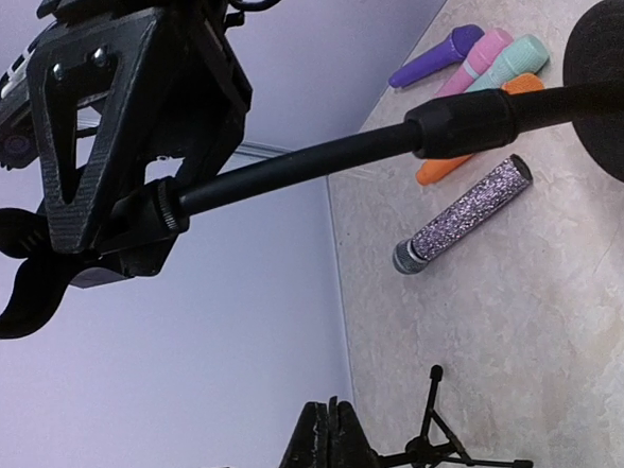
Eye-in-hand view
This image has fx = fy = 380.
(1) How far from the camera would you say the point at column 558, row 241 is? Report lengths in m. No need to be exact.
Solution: approx. 0.32 m
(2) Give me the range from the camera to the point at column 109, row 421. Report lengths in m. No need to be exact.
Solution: approx. 0.51 m
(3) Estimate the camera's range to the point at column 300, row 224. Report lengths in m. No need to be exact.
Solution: approx. 0.86 m
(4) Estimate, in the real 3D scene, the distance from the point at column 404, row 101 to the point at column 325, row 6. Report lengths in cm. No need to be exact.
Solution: approx. 23 cm
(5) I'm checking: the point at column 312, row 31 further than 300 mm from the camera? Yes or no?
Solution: yes
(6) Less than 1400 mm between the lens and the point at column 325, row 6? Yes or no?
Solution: yes
